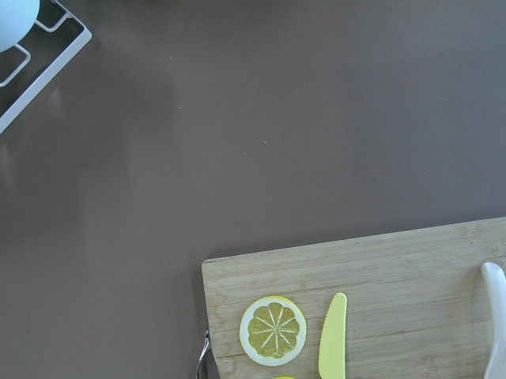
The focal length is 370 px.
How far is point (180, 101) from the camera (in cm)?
36.4
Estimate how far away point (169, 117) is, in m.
0.362
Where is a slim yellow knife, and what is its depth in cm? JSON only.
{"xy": [330, 359], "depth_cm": 31.7}
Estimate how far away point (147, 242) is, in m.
0.348
